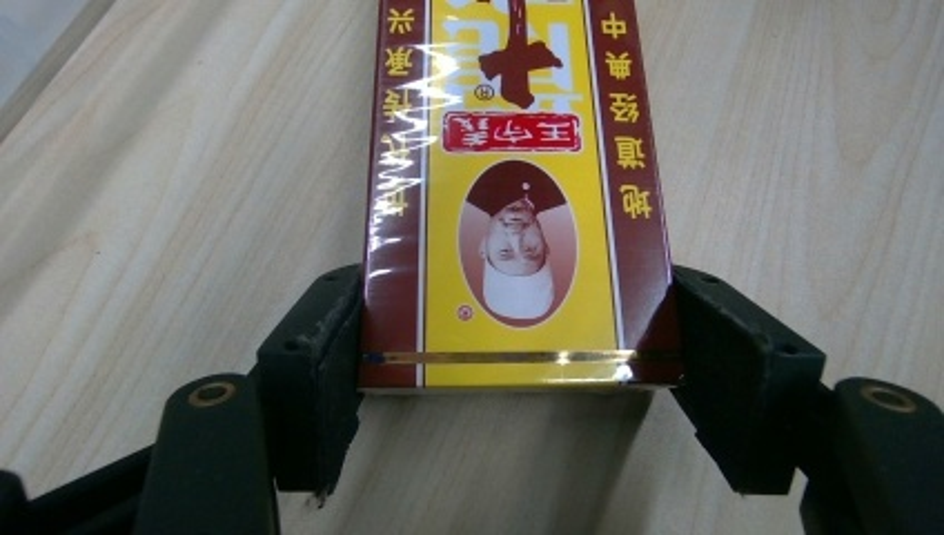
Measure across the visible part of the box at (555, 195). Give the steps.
True size ≈ 5.1 cm
Endpoints: (368, 195), (660, 195)
Apparent size = 660 − 368 = 292 px
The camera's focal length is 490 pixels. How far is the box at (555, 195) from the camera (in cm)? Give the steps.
Depth = focal length × true size / apparent size = 490 × 5.1 / 292 = 8.6 cm
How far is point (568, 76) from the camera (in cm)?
9.2
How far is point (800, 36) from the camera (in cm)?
13.8
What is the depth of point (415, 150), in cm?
8.6
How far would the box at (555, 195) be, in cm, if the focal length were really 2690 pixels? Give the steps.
Depth = focal length × true size / apparent size = 2690 × 5.1 / 292 = 47.0 cm
